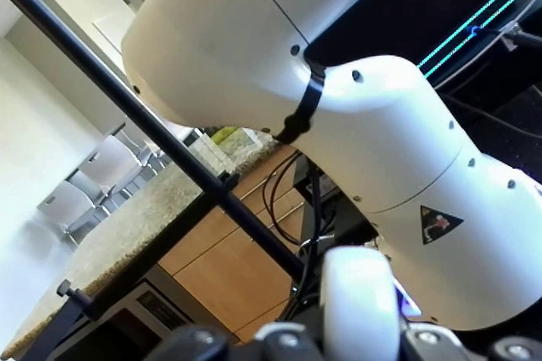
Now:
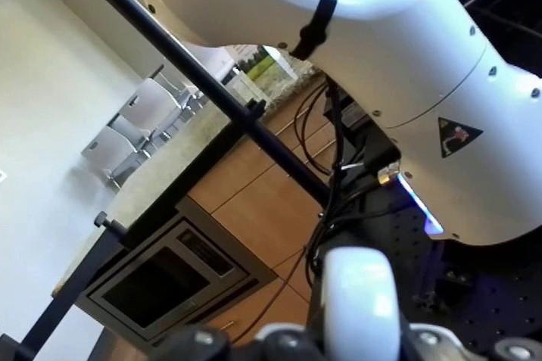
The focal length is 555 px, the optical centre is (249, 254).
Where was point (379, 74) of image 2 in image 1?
[362, 162]
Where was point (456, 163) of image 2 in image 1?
[436, 250]
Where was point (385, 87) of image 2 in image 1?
[368, 175]
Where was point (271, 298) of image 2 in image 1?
out of view
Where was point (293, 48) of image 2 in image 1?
[276, 134]
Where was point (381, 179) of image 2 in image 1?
hidden
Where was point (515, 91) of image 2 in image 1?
[492, 182]
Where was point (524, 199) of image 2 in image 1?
[503, 286]
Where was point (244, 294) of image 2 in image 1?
hidden
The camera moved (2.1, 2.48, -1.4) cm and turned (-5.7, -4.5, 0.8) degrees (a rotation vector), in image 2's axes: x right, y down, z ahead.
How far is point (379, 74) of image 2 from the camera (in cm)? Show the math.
Same point in image 1: (362, 162)
Lens distortion: small
Without the rotation = (362, 162) rotated by (5.7, 4.5, -0.8) degrees = (410, 100)
Parallax in x = 410 - 379 = 31 px
Pixels from centre = 410 - 249 = 161 px
Depth = (focal length · move right - pixels from centre · move ahead) / parallax = (555 · 2.1 - 161 · (-1.4)) / 31 = (1165.5 - (-225.4)) / 31 = 1390.9 / 31 = 44.9 cm
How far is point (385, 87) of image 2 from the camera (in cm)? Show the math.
Same point in image 1: (368, 175)
Lens distortion: small
Without the rotation = (368, 175) rotated by (5.7, 4.5, -0.8) degrees = (416, 113)
Parallax in x = 416 - 385 = 31 px
Pixels from centre = 416 - 249 = 167 px
Depth = (focal length · move right - pixels from centre · move ahead) / parallax = (555 · 2.1 - 167 · (-1.4)) / 31 = (1165.5 - (-233.8)) / 31 = 1399.3 / 31 = 45.1 cm
